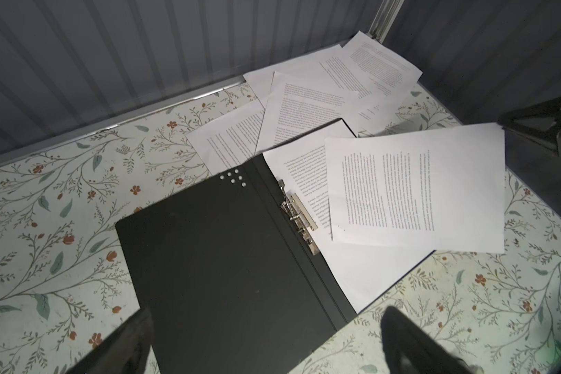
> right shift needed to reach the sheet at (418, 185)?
Yes.
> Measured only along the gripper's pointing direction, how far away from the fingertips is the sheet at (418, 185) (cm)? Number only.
32.5
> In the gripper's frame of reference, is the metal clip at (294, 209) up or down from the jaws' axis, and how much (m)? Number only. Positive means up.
-0.129
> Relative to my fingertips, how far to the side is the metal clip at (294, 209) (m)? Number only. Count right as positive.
0.055
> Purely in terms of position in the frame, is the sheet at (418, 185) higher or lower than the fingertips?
Higher.
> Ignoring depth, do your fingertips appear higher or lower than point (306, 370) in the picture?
Higher.
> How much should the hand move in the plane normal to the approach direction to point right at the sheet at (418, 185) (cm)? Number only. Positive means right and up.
(29.0, -10.3)
